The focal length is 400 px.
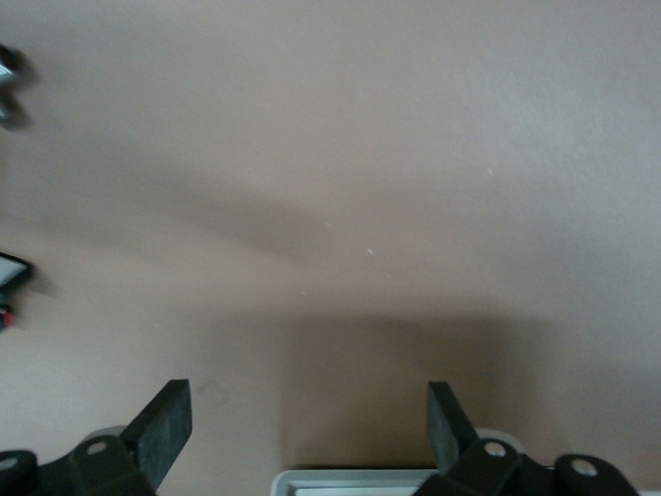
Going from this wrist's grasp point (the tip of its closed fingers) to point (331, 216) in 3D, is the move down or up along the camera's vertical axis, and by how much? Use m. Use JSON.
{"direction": "up", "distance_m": 0.087}

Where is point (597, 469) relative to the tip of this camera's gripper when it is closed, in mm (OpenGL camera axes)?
(72, 11, 71)

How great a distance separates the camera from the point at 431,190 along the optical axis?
269 mm

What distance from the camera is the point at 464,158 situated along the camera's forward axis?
0.260m

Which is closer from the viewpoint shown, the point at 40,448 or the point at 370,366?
the point at 370,366

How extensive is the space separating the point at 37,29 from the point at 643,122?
0.373 meters

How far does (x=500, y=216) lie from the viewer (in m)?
0.275

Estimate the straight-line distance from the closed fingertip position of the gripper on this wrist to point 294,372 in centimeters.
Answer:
17.1

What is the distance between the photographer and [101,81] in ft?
0.801

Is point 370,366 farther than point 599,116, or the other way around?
point 370,366

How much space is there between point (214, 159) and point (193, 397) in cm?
20.6

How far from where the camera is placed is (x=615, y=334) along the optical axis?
312 millimetres

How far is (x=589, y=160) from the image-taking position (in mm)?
260

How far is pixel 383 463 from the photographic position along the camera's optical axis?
0.370 metres

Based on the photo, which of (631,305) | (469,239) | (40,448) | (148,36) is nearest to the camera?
(148,36)

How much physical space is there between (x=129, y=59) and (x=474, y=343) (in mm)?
311

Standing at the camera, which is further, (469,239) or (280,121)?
(469,239)

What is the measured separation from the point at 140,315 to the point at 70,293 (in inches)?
2.13

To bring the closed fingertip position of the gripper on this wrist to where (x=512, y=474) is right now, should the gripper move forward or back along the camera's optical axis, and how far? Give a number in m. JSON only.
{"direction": "back", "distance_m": 0.069}

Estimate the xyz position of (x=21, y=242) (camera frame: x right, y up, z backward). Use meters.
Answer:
(-0.226, 0.007, -0.287)

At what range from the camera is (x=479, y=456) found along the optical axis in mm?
102

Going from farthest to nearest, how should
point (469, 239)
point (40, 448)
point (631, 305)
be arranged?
point (40, 448)
point (631, 305)
point (469, 239)

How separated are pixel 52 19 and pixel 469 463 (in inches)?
11.95

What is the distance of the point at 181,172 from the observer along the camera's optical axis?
0.872 ft

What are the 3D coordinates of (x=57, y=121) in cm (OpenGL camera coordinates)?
(-17.7, 8.4, -25.4)

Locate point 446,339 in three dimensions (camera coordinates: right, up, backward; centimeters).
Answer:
(8.9, -6.9, -31.5)

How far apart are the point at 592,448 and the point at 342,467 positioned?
0.229m
